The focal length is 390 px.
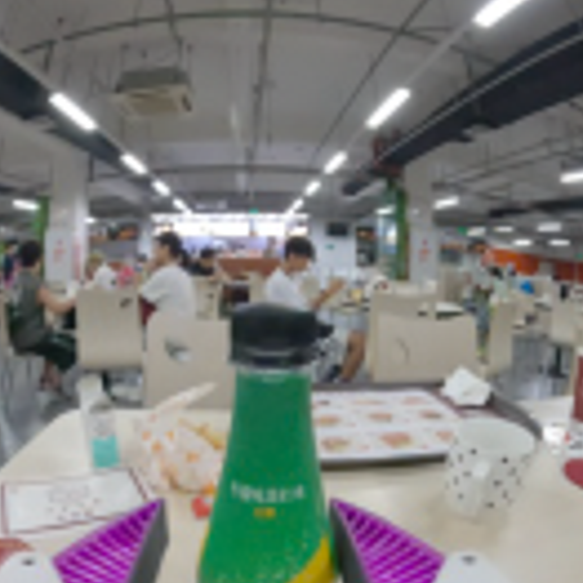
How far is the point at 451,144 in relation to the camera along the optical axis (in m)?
5.881

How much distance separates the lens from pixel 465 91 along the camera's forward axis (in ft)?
12.860

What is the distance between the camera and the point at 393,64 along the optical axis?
13.018ft

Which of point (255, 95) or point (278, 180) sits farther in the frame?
point (278, 180)

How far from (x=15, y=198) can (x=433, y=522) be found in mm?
8134

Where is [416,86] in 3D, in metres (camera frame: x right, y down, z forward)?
(1.731, -2.849, 4.547)

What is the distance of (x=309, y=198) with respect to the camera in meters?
8.087

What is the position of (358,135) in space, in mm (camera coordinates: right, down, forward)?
(902, -2076, 4795)

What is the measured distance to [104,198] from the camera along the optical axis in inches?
300.15

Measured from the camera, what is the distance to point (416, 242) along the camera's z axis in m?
6.880

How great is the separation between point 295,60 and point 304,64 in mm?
131

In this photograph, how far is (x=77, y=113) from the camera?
11.189 ft

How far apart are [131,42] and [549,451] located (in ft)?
15.636

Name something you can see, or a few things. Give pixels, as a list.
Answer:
- clear glass cup (491,465)

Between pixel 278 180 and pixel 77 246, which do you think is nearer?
pixel 77 246

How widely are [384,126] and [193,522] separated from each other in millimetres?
6703

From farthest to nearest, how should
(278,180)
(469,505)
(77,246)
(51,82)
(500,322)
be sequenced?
(278,180) → (77,246) → (51,82) → (500,322) → (469,505)

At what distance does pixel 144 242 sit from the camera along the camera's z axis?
7.797 meters
